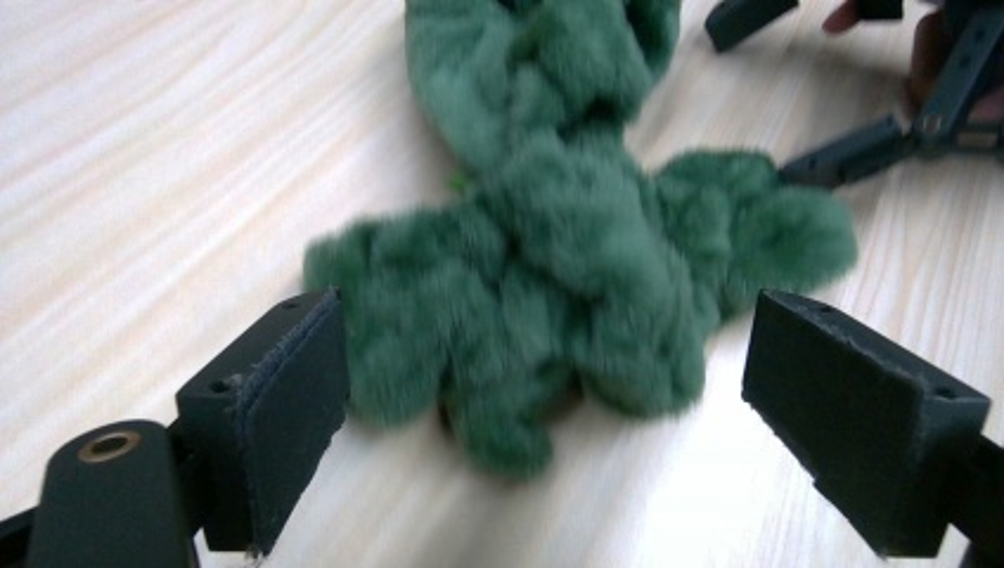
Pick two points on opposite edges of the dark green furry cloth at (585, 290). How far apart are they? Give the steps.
Real span: about 14.3 cm
Edge pixels: (413, 83), (682, 407)
Span in pixels = sqrt((682 - 413)^2 + (407 - 83)^2) = 421 px
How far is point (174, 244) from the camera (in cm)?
17.8
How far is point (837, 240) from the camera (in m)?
0.168
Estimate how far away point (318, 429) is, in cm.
8.0
